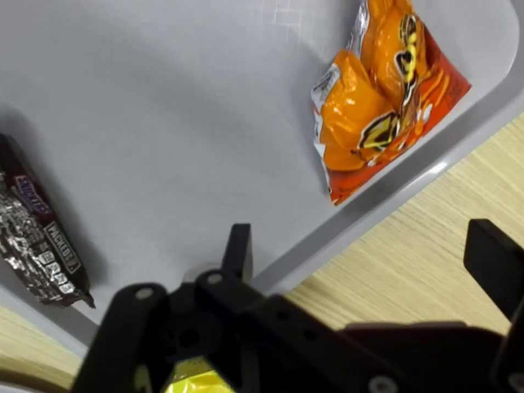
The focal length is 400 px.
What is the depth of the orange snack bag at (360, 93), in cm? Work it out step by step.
True size ≈ 8.2 cm
Edges: (315, 130), (432, 37)
Size in the image = √((432 − 315)² + (130 − 37)²) = 149 px
Depth = focal length × true size / size in the image = 400 × 8.2 / 149 = 22.0 cm
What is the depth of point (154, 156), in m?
0.271
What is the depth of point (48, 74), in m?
0.246
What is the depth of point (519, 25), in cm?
26.6
